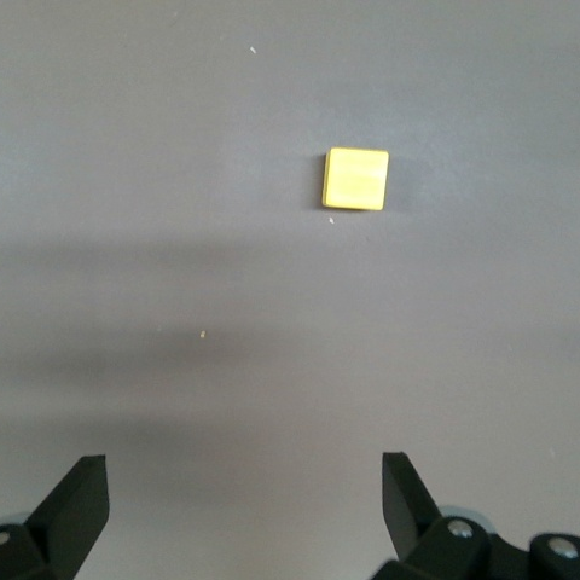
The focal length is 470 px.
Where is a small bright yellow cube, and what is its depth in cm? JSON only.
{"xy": [354, 172], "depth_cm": 39.2}
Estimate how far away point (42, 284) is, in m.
0.469
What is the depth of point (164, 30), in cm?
42.2
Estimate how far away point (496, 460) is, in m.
0.487
